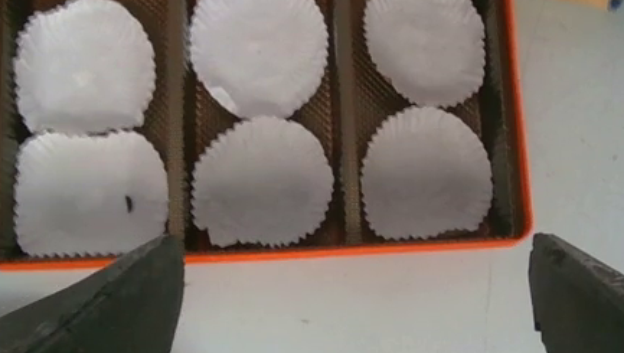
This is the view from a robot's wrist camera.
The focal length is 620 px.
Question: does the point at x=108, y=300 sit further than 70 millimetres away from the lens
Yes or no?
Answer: yes

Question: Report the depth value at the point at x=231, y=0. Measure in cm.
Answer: 41.1

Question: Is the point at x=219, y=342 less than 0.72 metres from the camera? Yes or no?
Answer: yes

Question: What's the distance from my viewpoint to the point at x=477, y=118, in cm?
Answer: 41.5

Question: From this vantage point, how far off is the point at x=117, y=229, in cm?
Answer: 40.7

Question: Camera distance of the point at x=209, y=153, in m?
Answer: 0.404

